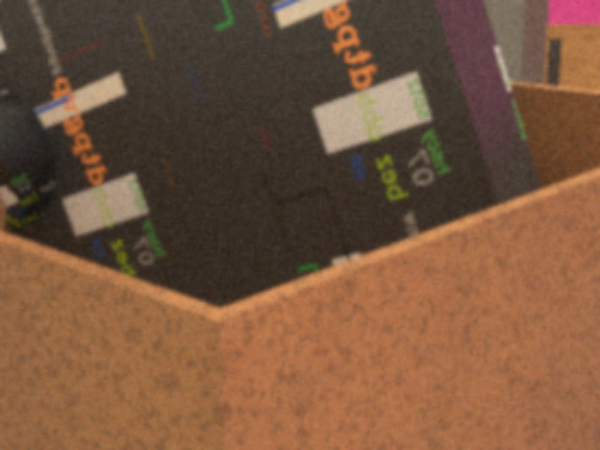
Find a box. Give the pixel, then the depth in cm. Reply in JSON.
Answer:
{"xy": [259, 70], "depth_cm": 43.9}

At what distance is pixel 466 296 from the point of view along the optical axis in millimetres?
266

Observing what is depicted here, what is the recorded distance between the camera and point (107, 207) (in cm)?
50.1

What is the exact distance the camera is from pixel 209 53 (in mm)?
449

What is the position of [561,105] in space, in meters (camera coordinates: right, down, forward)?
(0.121, -0.055, 0.468)

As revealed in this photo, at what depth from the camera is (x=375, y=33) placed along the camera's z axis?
0.408 meters

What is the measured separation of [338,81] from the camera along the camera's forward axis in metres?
0.421

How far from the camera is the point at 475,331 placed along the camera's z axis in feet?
0.895

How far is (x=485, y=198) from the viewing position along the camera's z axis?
0.401 metres

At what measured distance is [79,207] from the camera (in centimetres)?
51.1

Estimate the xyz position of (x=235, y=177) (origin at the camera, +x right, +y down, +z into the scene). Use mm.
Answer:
(-29, -22, 458)

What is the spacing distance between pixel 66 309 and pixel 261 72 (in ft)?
0.720
